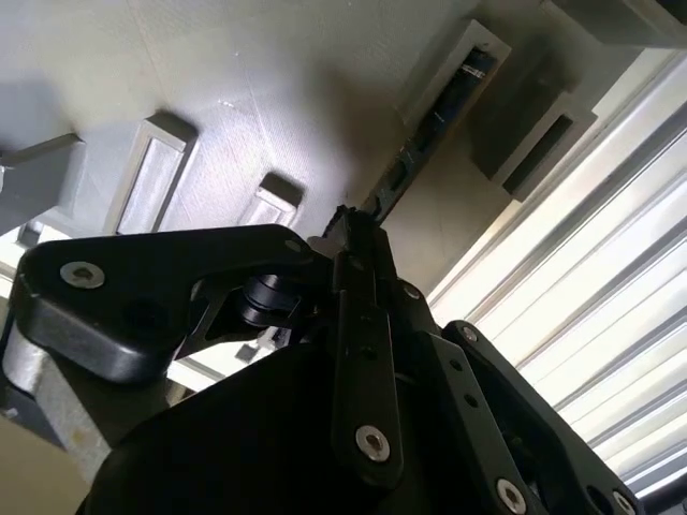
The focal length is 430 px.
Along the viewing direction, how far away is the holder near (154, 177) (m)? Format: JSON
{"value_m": 0.164}
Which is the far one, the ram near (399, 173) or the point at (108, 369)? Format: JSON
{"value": "ram near (399, 173)"}
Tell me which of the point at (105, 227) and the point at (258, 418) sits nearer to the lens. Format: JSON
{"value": "point at (258, 418)"}
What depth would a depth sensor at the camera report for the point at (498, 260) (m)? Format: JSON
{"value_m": 0.192}
